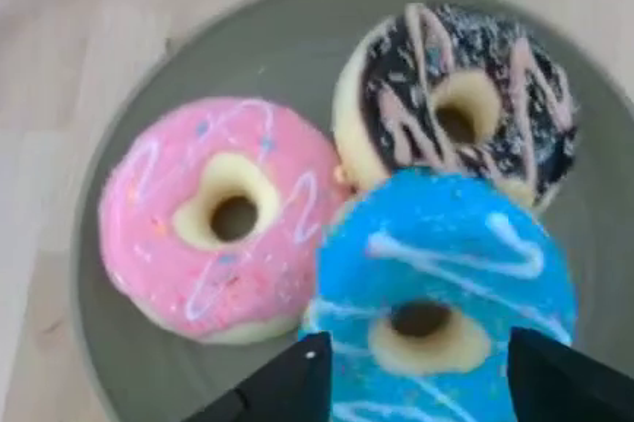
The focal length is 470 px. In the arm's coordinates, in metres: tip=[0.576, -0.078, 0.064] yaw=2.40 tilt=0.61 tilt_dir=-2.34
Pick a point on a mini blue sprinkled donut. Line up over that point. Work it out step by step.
Mini blue sprinkled donut: at (434, 251)
Going straight down, the gripper lands at: (409, 347)
Error right in the picture ≈ 0.005 m
Error up in the picture ≈ 0.021 m
Picture right, in the arm's axes = (cos(yaw), sin(yaw)) = (cos(2.40), sin(2.40)) = (-0.737, 0.675)
Picture up, in the arm's axes = (-sin(yaw), cos(yaw)) = (-0.675, -0.737)
Move = error right × picture right + error up × picture up = 0.005 × (-0.737, 0.675) + 0.021 × (-0.675, -0.737) = (-0.018, -0.012) m
Goal = tip + move = (0.576, -0.078) + (-0.018, -0.012) = (0.558, -0.090) m
Distance to move = √((-0.018)² + (-0.012)²) = 0.022 m
Lined up before the move (within 0.02 m)? 0.022 ≥ 0.02, so no
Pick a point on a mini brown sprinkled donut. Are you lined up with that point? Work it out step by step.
Mini brown sprinkled donut: at (453, 102)
Going straight down, the gripper lands at: (409, 347)
Error right in the picture ≈ 0.017 m
Error up in the picture ≈ 0.076 m
Picture right, in the arm's axes = (cos(yaw), sin(yaw)) = (cos(2.40), sin(2.40)) = (-0.737, 0.675)
Picture up, in the arm's axes = (-sin(yaw), cos(yaw)) = (-0.675, -0.737)
Move = error right × picture right + error up × picture up = 0.017 × (-0.737, 0.675) + 0.076 × (-0.675, -0.737) = (-0.064, -0.045) m
Goal = tip + move = (0.576, -0.078) + (-0.064, -0.045) = (0.512, -0.123) m
Distance to move = √((-0.064)² + (-0.045)²) = 0.078 m
Lined up (within 0.02 m)? 0.078 ≥ 0.02, so no
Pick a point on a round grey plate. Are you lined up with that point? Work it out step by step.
Round grey plate: at (269, 54)
Going straight down, the gripper lands at: (409, 347)
Error right in the picture ≈ -0.048 m
Error up in the picture ≈ 0.113 m
Picture right, in the arm's axes = (cos(yaw), sin(yaw)) = (cos(2.40), sin(2.40)) = (-0.737, 0.675)
Picture up, in the arm's axes = (-sin(yaw), cos(yaw)) = (-0.675, -0.737)
Move = error right × picture right + error up × picture up = -0.048 × (-0.737, 0.675) + 0.113 × (-0.675, -0.737) = (-0.041, -0.116) m
Goal = tip + move = (0.576, -0.078) + (-0.041, -0.116) = (0.535, -0.194) m
Distance to move = √((-0.041)² + (-0.116)²) = 0.123 m
Lined up (within 0.02 m)? 0.123 ≥ 0.02, so no
